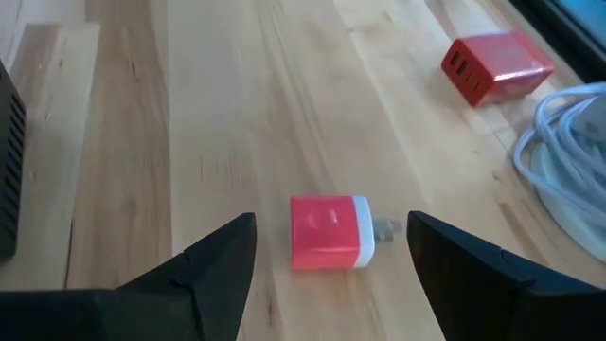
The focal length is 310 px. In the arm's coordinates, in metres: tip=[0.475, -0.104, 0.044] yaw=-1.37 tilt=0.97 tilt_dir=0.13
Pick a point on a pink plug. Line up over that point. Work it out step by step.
Pink plug: pixel (329, 232)
Spot straight below the gripper: (332, 238)
Gap right in the image ≈ -0.001 m
Gap up in the image ≈ 0.002 m
Image right, in the arm's axes = (cos(yaw), sin(yaw)) = (cos(-1.37), sin(-1.37)) = (0.199, -0.980)
Image up, in the arm's axes = (-sin(yaw), cos(yaw)) = (0.980, 0.199)
Move = gap right * image right + gap up * image up = -0.001 * (0.199, -0.980) + 0.002 * (0.980, 0.199) = (0.002, 0.001) m
Target = tip + move = (0.475, -0.104) + (0.002, 0.001) = (0.477, -0.103) m
Length of the move = sqrt(0.002^2 + 0.001^2) = 0.002 m
Lined up before the move (within 0.02 m)? 0.002 < 0.02, so yes
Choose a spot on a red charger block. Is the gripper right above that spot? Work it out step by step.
Red charger block: pixel (495, 66)
Spot straight below the gripper: (332, 238)
Gap right in the image ≈ 0.115 m
Gap up in the image ≈ 0.123 m
Image right, in the arm's axes = (cos(yaw), sin(yaw)) = (cos(-1.37), sin(-1.37)) = (0.199, -0.980)
Image up, in the arm's axes = (-sin(yaw), cos(yaw)) = (0.980, 0.199)
Move = gap right * image right + gap up * image up = 0.115 * (0.199, -0.980) + 0.123 * (0.980, 0.199) = (0.143, -0.088) m
Target = tip + move = (0.475, -0.104) + (0.143, -0.088) = (0.618, -0.192) m
Length of the move = sqrt(0.143^2 + (-0.088)^2) = 0.168 m
Lined up (within 0.02 m)? 0.168 >= 0.02, so no
